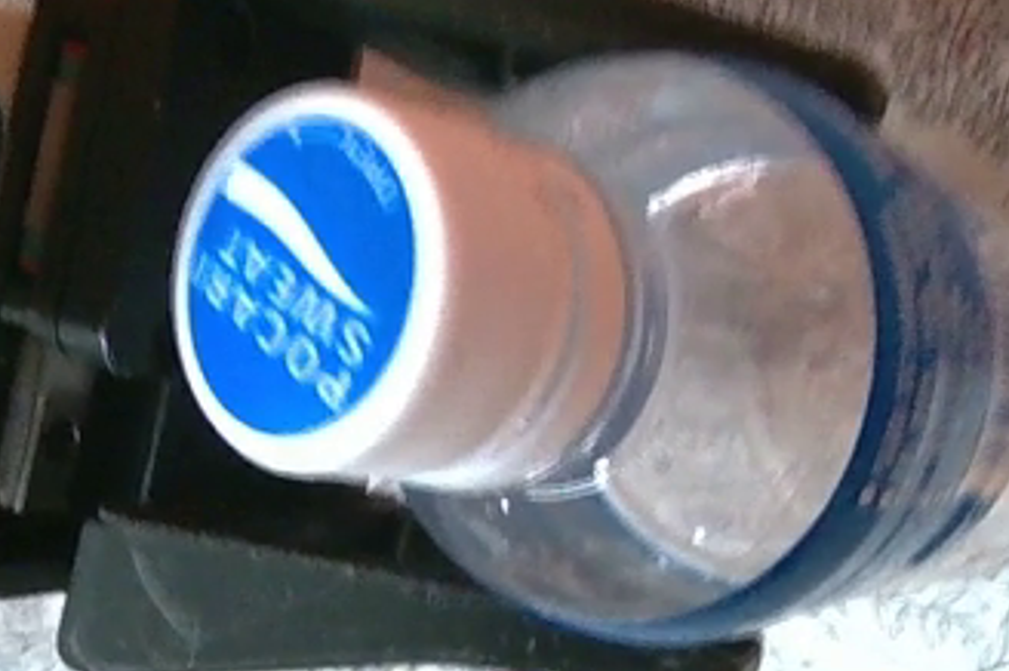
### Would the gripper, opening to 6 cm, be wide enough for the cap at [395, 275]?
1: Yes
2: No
1

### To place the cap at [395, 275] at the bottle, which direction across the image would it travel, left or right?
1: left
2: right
2

